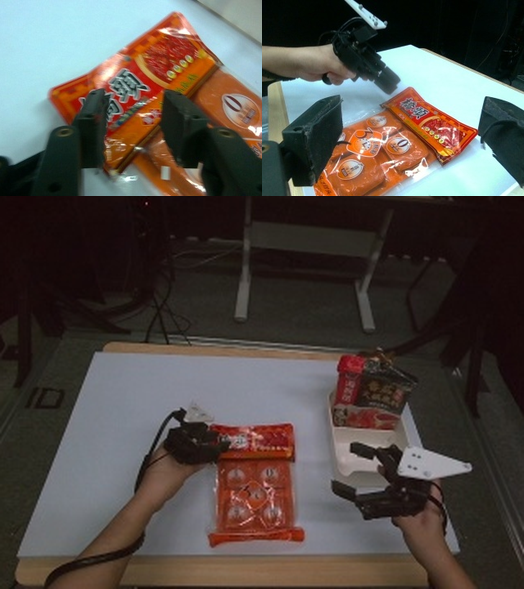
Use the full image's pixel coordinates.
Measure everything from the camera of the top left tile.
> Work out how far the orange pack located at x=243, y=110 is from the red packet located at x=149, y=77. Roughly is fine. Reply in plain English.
About 0.09 m.
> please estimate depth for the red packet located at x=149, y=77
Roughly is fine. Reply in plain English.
About 0.18 m.
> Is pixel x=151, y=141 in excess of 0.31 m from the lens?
Nope.
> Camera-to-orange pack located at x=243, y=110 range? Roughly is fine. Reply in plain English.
Approximately 0.17 m.
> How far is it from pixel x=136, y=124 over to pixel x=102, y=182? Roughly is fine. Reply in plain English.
I get 0.05 m.
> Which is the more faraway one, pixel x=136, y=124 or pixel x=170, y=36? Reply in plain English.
Pixel x=170, y=36 lies farther out.
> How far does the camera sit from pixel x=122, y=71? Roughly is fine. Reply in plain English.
That's 0.18 m.
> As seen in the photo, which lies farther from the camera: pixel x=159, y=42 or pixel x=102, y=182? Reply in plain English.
Pixel x=159, y=42.
